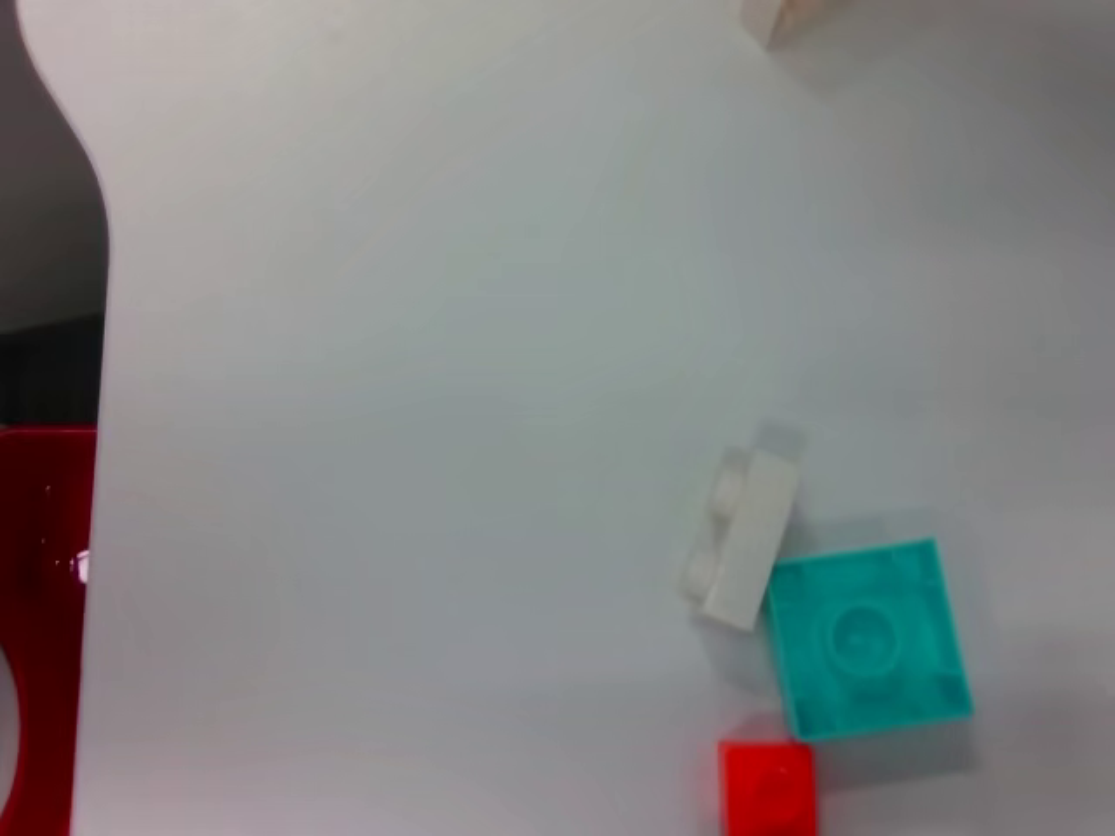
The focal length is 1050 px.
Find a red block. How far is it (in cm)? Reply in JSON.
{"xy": [769, 786], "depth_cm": 18.7}
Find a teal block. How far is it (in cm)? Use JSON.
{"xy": [866, 636], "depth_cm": 19.1}
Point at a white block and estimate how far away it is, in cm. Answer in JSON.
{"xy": [743, 537], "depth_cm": 19.1}
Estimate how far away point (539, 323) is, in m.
0.212
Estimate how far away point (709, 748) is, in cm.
19.5
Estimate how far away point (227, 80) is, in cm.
22.2
